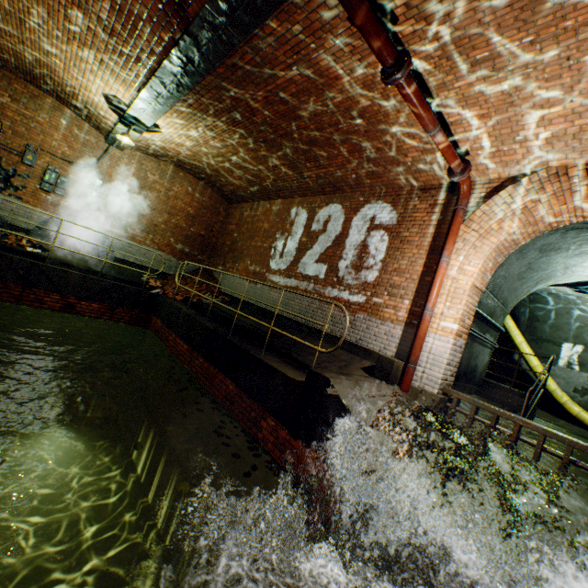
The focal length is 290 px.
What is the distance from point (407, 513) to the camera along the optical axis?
3.10 metres

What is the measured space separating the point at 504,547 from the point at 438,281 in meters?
3.73

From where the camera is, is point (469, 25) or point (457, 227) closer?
point (469, 25)

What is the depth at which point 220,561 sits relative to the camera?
15.3 feet

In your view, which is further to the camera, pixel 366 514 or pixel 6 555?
pixel 6 555

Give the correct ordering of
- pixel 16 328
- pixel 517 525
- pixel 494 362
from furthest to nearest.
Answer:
pixel 494 362 → pixel 16 328 → pixel 517 525

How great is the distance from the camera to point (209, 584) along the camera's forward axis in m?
4.70

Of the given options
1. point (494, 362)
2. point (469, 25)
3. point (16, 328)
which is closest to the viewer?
point (469, 25)

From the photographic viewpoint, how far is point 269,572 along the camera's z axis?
397cm

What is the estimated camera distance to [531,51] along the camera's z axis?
11.3ft

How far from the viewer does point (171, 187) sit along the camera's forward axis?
38.0 feet

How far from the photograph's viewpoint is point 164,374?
7.99 m

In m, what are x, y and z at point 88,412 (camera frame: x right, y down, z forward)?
(-6.42, 3.72, 9.19)

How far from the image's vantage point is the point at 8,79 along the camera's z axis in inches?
329

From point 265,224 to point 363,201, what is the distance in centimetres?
413

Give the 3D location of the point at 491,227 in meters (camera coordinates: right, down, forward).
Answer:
(3.52, -1.19, 5.25)

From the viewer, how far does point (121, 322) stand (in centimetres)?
930

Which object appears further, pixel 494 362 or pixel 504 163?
pixel 494 362

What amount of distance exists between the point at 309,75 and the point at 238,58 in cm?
114

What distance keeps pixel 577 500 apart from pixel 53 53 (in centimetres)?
1268

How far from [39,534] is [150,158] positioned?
438 inches

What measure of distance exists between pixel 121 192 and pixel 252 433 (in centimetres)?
989

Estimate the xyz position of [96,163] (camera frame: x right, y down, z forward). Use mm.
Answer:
(-6289, -4178, 9383)
